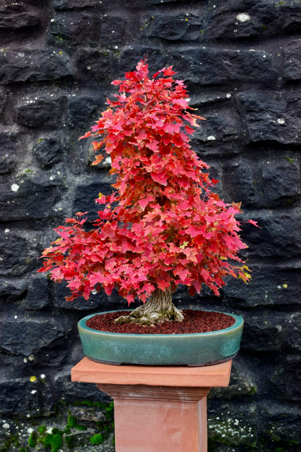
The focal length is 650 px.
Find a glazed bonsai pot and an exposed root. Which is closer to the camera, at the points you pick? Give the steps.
Glazed bonsai pot: pixel (162, 346), depth ≈ 162.7 cm
Exposed root: pixel (153, 311), depth ≈ 181.1 cm
Compare the depths: 162.7 < 181.1
Answer: glazed bonsai pot
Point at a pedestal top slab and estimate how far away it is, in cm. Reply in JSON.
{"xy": [151, 375], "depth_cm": 162.5}
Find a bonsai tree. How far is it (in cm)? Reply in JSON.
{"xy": [151, 206], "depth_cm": 173.3}
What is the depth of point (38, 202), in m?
2.231
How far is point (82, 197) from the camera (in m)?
2.218
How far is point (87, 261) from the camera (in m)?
1.733
